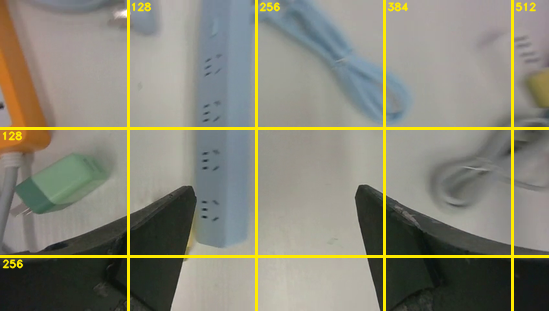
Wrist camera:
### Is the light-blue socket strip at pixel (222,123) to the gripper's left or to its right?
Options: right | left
left

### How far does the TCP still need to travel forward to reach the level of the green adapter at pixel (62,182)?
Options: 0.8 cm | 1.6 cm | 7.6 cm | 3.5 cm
3.5 cm

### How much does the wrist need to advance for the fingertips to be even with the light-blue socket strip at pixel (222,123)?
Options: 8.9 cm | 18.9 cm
8.9 cm

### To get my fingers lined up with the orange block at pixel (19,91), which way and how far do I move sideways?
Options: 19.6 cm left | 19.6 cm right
19.6 cm left

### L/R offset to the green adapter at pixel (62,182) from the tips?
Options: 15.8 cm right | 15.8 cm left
15.8 cm left

